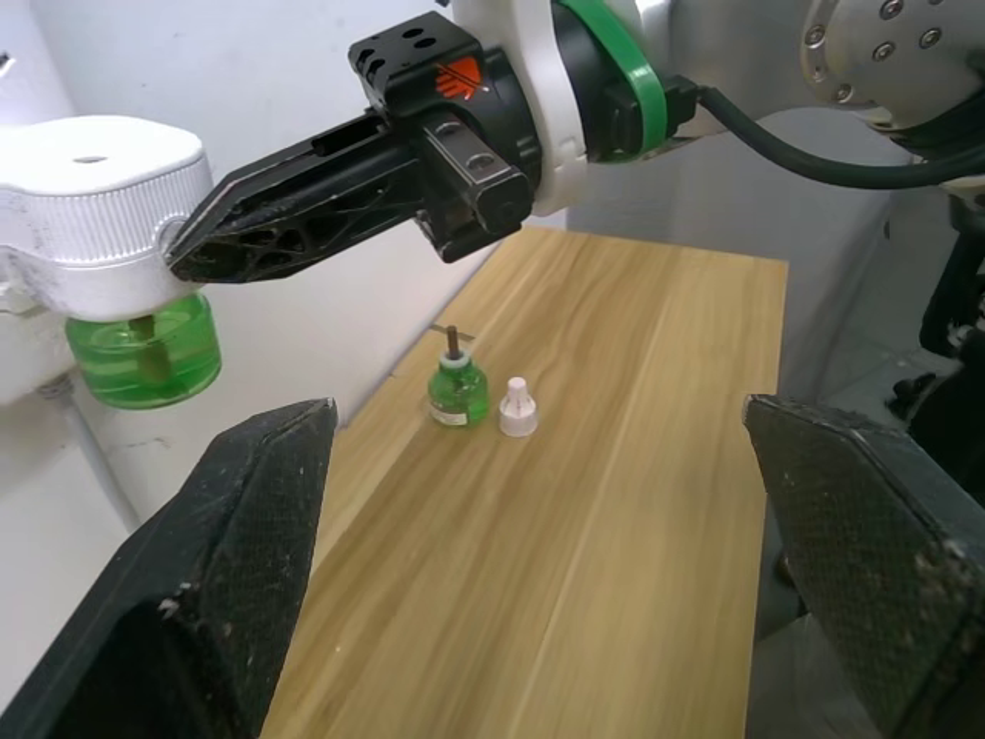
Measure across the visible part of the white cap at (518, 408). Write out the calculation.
Physical size ≈ 4.6 cm
Edge pixels: (518, 377), (518, 438)
Size in the image = 438 - 377 = 61 px
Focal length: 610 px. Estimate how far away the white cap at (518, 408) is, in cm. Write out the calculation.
Depth = focal length · physical size / size in the image = 610 · 4.6 / 61 = 46.0 cm
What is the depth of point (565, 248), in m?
0.653
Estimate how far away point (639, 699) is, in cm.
30.1
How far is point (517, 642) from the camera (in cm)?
32.7
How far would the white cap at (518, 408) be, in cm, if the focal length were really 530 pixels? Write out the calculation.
Depth = focal length · physical size / size in the image = 530 · 4.6 / 61 = 40.0 cm
